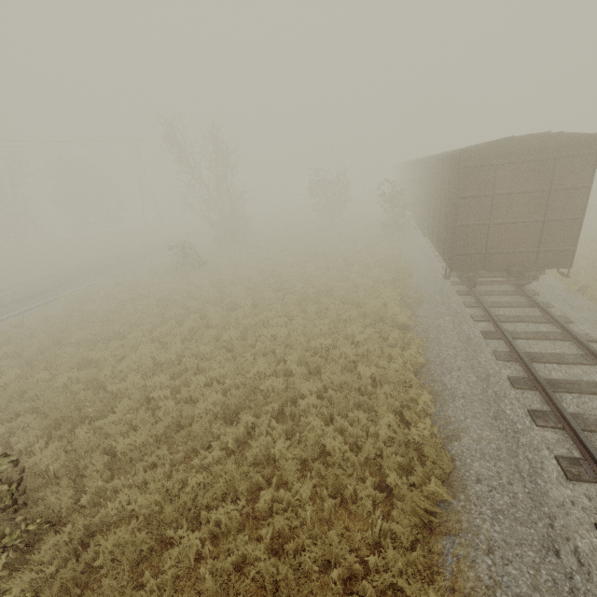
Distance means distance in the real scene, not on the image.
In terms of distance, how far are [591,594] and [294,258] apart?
1783cm

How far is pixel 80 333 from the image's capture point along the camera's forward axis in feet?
37.5

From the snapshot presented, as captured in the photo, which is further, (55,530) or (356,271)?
(356,271)

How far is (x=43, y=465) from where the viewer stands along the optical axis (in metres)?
6.25

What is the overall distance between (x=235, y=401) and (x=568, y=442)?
21.1 ft

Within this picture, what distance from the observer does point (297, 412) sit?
23.0 ft

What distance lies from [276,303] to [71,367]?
7.81m

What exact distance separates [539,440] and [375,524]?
3.17 m

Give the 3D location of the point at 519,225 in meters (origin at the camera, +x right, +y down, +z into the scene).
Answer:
(6.74, -2.24, 9.12)

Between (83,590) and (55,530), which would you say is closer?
(83,590)

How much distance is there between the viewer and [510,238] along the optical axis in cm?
930

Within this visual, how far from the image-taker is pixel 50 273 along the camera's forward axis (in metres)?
23.2

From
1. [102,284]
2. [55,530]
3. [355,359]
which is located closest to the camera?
[55,530]

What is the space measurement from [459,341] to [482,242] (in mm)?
3467

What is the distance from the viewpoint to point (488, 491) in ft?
15.2

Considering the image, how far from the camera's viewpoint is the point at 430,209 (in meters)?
14.1

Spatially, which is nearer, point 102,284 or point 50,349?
point 50,349

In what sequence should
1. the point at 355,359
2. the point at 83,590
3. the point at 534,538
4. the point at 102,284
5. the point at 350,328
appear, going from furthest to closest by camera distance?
the point at 102,284
the point at 350,328
the point at 355,359
the point at 83,590
the point at 534,538

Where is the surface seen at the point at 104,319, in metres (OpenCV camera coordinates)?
(-8.87, 0.96, 13.67)

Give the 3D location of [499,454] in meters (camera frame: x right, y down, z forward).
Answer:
(3.47, 2.70, 5.16)

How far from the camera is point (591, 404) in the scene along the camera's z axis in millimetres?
5742
